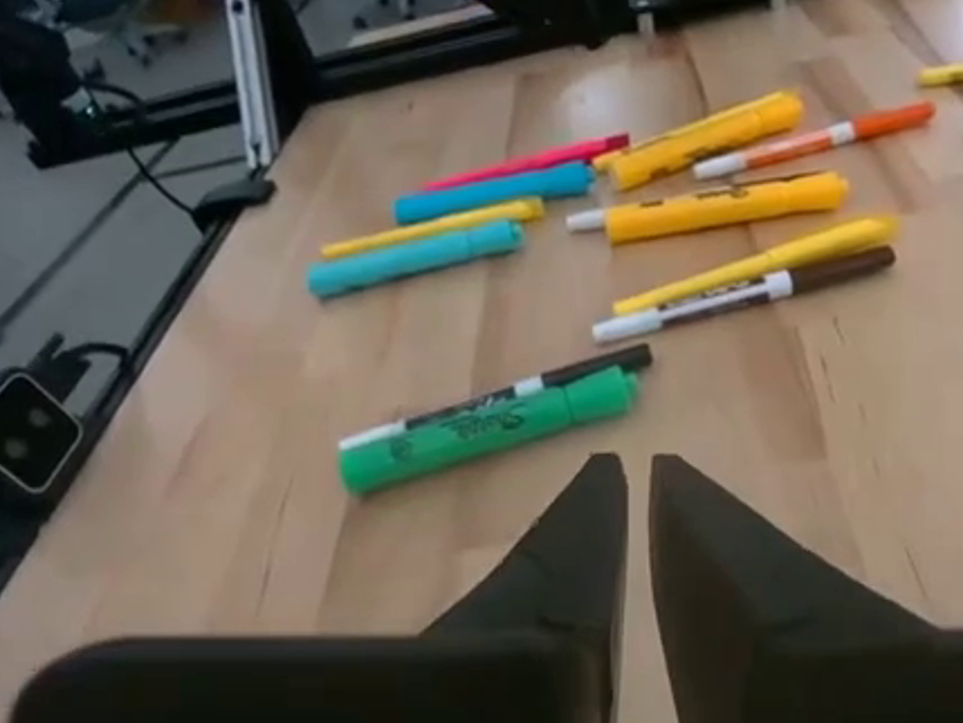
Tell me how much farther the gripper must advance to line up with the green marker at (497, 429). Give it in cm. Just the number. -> 16.5
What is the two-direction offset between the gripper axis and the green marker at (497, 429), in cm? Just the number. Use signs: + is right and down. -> [-3.9, 7.0]
